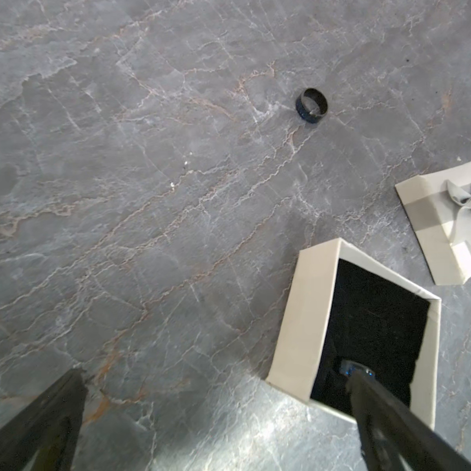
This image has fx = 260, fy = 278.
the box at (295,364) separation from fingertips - 1.8 in
